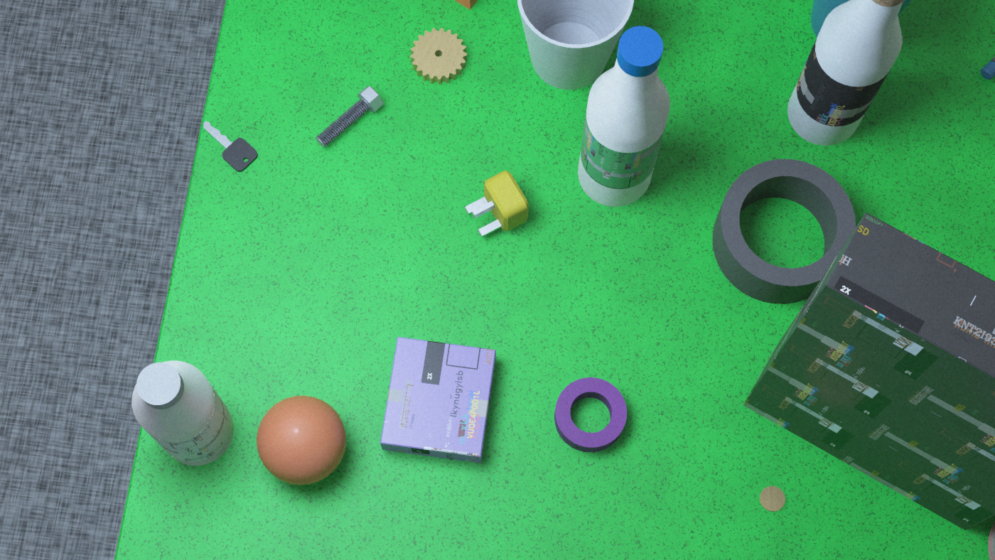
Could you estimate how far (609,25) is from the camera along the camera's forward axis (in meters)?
1.271

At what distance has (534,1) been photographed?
1253 millimetres

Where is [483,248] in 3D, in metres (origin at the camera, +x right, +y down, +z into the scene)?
(-0.011, -0.025, 1.251)

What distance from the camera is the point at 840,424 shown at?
1.125 meters

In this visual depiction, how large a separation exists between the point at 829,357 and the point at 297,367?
1.396ft

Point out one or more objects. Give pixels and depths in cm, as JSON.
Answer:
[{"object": "key", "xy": [234, 149], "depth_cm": 127.2}, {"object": "gear", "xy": [441, 48], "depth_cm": 129.2}]

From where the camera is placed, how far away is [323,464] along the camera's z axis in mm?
1147

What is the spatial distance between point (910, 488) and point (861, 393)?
16.1cm

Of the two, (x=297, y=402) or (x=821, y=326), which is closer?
(x=821, y=326)

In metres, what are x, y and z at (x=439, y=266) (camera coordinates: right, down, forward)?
(-0.046, -0.011, 1.246)

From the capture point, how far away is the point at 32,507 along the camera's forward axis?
6.735ft

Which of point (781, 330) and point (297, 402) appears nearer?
point (297, 402)

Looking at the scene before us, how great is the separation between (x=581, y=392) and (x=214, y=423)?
27.8cm

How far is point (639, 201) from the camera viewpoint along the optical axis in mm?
1264

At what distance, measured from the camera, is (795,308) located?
4.059 feet

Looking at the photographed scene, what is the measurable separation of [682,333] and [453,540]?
9.55 inches

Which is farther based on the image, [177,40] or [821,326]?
[177,40]

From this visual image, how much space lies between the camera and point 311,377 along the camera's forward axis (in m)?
1.218
